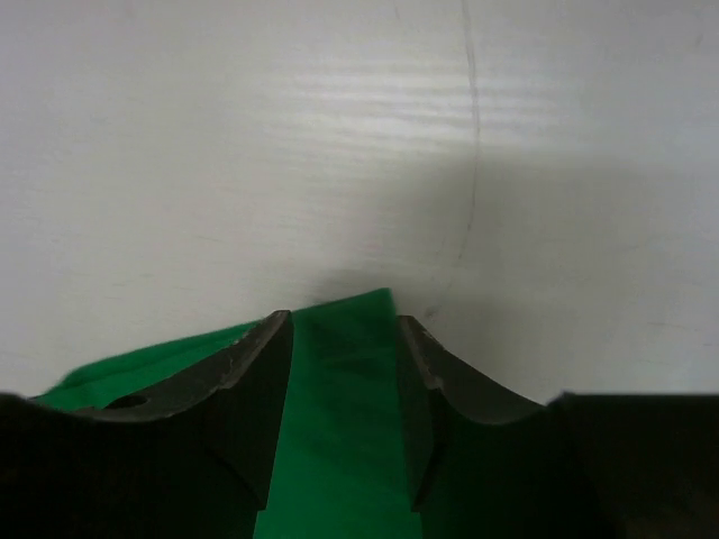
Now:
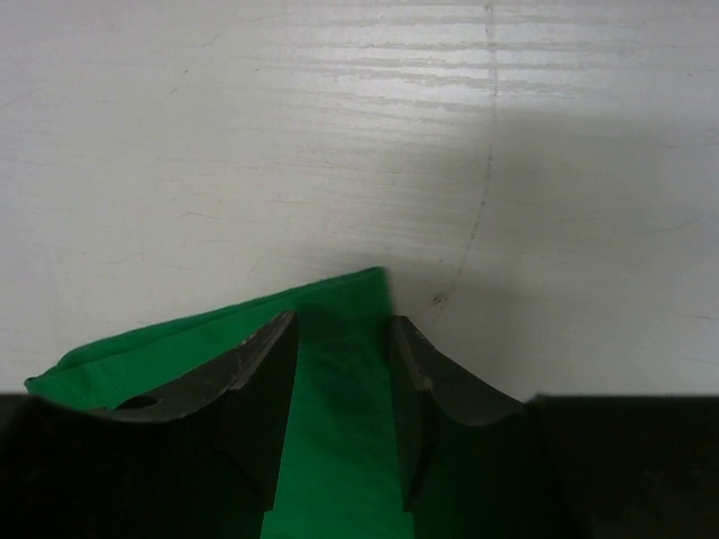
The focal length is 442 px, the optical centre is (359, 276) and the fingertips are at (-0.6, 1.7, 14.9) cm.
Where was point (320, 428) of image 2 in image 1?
[320, 441]
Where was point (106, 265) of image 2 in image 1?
[111, 287]
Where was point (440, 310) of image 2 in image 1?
[433, 323]
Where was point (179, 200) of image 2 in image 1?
[182, 221]
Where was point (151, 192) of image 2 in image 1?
[155, 215]
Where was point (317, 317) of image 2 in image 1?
[318, 333]
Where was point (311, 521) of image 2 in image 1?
[310, 535]
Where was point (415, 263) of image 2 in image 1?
[407, 280]
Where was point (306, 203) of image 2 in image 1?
[304, 226]
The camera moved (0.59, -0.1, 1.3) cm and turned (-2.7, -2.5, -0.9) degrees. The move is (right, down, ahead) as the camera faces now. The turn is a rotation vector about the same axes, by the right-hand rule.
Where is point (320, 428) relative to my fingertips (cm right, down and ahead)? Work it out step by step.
Match in image 1: (320, 441)
Lens distortion: small
Corrected for the turn = (320, 441) rotated by (2.7, 2.5, 0.9) degrees = (337, 417)
Parallax in x = 337 - 320 = 17 px
Pixels from centre = 337 - 359 = -22 px
Depth = (focal length * move right - pixels from centre * move ahead) / parallax = (442 * 0.59 - (-22) * 1.3) / 17 = (260.78 - (-28.6)) / 17 = 289.38 / 17 = 17.0 cm
Right of the camera = (x - centre x) * depth / focal length = (320 - 359) * 17.0 / 442 = -1.5 cm
Down from the camera = (y - centre y) * depth / focal length = (428 - 276) * 17.0 / 442 = 5.8 cm
From the fingertips = (right, down, depth) - fingertips = (-1.5, 5.8, 17.0) - (-0.6, 1.7, 14.9) = (-0.9, 4.1, 2.1) cm
Would the fingertips close on that exact spot? no
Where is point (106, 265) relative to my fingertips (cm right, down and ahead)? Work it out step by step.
Match in image 1: (111, 287)
Lens distortion: small
Corrected for the turn = (111, 287) rotated by (2.7, 2.5, 0.9) degrees = (136, 262)
Parallax in x = 136 - 106 = 30 px
Pixels from centre = 136 - 359 = -223 px
Depth = (focal length * move right - pixels from centre * move ahead) / parallax = (442 * 0.59 - (-223) * 1.3) / 30 = (260.78 - (-289.9)) / 30 = 550.68 / 30 = 18.4 cm
Right of the camera ≈ -10.7 cm
Down from the camera ≈ -0.5 cm
From the fingertips = (right, down, depth) - fingertips = (-10.7, -0.5, 18.4) - (-0.6, 1.7, 14.9) = (-10.1, -2.2, 3.5) cm
Would the fingertips close on that exact spot? no
